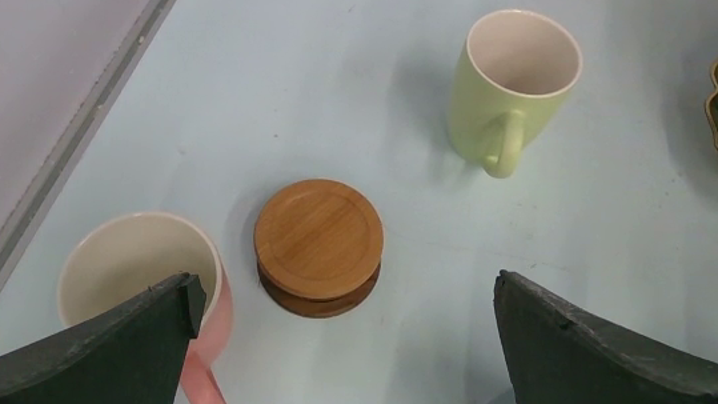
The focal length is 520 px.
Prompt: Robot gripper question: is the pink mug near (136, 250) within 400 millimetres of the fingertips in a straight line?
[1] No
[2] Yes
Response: [2]

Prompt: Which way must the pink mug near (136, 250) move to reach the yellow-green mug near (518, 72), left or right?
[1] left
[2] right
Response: [2]

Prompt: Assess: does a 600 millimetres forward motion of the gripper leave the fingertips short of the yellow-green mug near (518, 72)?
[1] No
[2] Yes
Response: [1]

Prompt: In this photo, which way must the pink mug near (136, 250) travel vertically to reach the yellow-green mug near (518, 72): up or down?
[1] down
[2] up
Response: [2]

